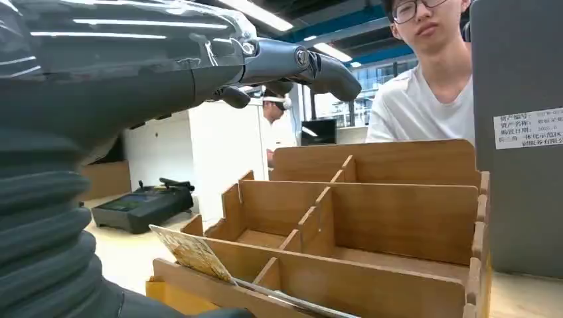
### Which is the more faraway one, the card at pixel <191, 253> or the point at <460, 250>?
the point at <460, 250>

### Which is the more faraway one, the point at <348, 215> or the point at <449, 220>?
the point at <348, 215>

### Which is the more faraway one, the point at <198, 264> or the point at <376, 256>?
the point at <376, 256>

